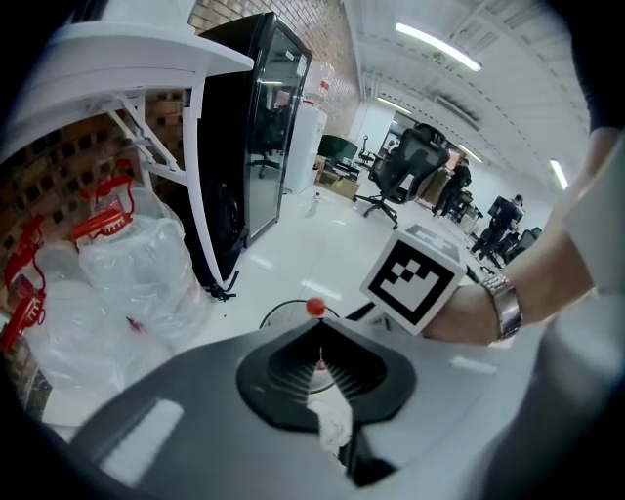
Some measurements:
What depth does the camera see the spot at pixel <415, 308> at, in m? 0.095 m
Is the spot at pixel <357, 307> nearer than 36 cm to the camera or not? nope
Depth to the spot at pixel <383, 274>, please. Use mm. 114 mm
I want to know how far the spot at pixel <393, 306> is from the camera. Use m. 0.106 m
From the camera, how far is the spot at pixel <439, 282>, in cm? 8.5 cm
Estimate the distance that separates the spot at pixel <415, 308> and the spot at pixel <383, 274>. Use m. 0.036 m
